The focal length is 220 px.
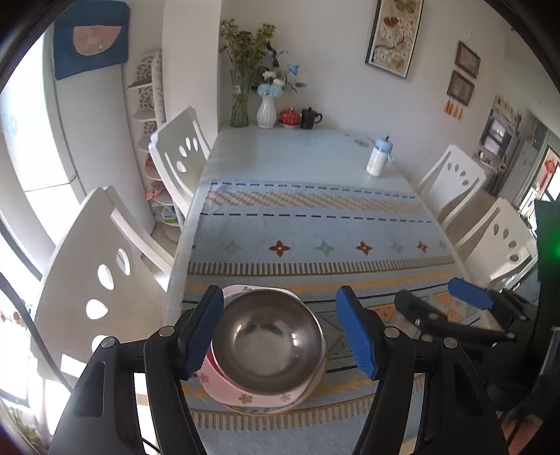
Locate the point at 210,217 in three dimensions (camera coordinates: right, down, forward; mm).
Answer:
(-160, -39, 495)

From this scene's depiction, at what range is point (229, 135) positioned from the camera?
33.37 inches

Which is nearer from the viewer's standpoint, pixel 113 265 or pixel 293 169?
pixel 113 265

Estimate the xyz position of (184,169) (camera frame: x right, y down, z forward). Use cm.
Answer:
(-29.8, -20.5, 62.5)

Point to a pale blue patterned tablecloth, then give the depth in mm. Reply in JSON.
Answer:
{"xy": [315, 228], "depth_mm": 509}

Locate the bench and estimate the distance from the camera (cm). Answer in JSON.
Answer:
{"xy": [298, 147], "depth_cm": 81.7}

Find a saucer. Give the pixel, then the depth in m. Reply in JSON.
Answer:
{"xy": [290, 126], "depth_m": 0.961}

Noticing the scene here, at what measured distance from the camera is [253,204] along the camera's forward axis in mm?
543

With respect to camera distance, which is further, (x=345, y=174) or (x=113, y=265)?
(x=345, y=174)

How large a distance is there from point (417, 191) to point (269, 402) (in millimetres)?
1515

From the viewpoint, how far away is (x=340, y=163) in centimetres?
76.4

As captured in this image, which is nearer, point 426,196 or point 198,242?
point 198,242

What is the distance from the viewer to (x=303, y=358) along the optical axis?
20.4 centimetres

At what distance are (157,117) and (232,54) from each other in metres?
0.425

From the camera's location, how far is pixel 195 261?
1.330ft

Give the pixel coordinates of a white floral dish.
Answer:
(312, 383)

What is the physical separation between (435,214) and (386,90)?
2.636 feet

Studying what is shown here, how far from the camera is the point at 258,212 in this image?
0.524 meters

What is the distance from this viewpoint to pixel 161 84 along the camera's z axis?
646 mm

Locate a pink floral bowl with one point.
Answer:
[242,394]

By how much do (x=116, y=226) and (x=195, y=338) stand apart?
0.388m

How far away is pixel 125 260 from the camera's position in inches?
14.00
